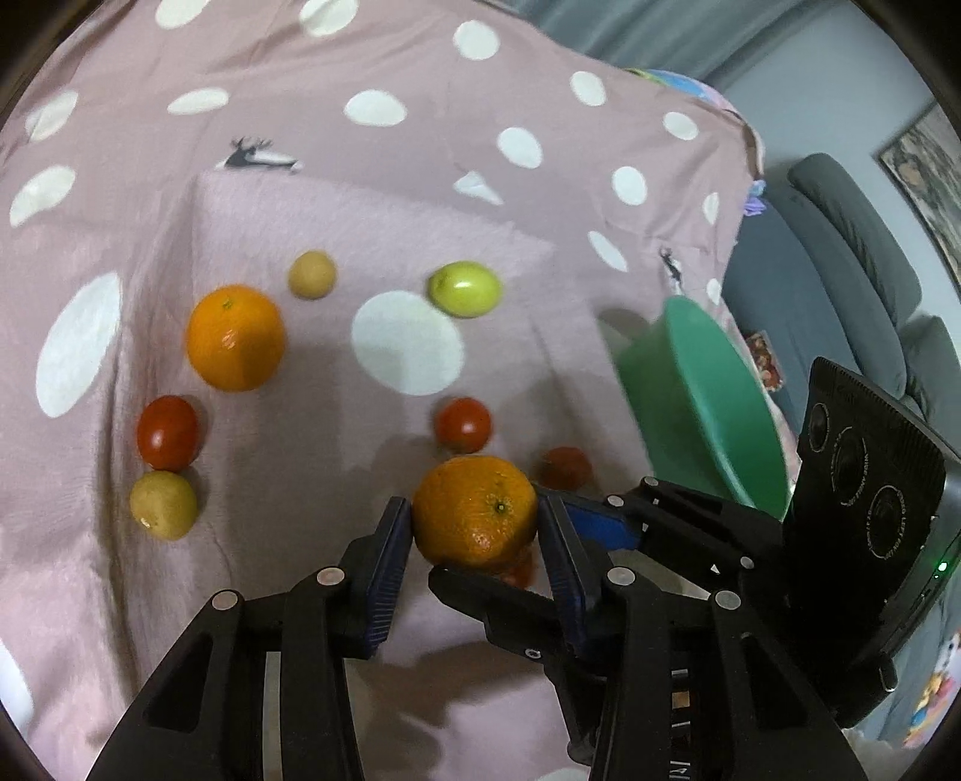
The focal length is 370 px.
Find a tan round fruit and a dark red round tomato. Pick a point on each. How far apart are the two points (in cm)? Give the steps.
Tan round fruit: pixel (168, 497), depth: about 9.4 cm
Dark red round tomato: pixel (462, 424), depth: about 17.3 cm
Difference across the image: about 10.5 cm
Depth difference = 17.3 - 9.4 = 7.9 cm
Straight-line distance = sqrt(difference across the image^2 + depth difference^2) = sqrt(10.5^2 + 7.9^2) = 13.1 cm
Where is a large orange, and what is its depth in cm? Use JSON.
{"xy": [235, 340], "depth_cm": 11.9}
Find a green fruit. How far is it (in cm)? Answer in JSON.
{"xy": [465, 288], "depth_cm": 21.1}
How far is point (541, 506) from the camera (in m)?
0.115
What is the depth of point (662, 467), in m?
0.224
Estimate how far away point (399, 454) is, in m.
0.174
